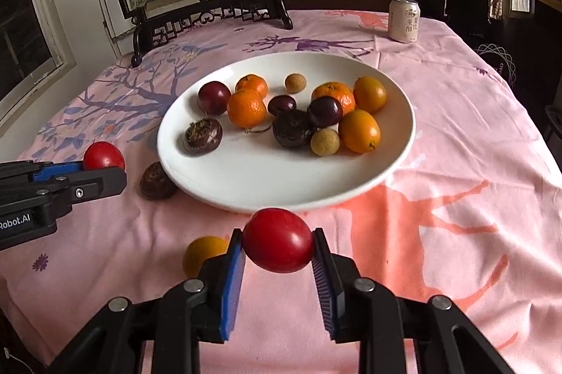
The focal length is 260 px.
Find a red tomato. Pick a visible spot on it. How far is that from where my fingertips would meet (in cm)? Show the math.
Where the fingertips would meet: pixel (282, 242), depth ~ 12.9 cm
Red tomato: pixel (277, 238), depth ~ 10.4 cm
Ahead = object depth - fingertip depth = 10.4 - 12.9 = -2.5 cm
Right of the fingertips ~ -0.2 cm
Down from the fingertips ~ -0.9 cm
Distance = sqrt(ahead**2 + right**2 + down**2) = sqrt((-2.5)**2 + (-0.2)**2 + (-0.9)**2) = 2.7 cm
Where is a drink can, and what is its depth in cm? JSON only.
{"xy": [404, 12], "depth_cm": 38.8}
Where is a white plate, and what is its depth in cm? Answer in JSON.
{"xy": [249, 174], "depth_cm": 22.7}
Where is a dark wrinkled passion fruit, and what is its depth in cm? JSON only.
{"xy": [202, 137], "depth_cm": 23.5}
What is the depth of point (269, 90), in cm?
31.6
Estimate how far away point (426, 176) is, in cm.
20.6
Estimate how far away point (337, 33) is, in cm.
47.5
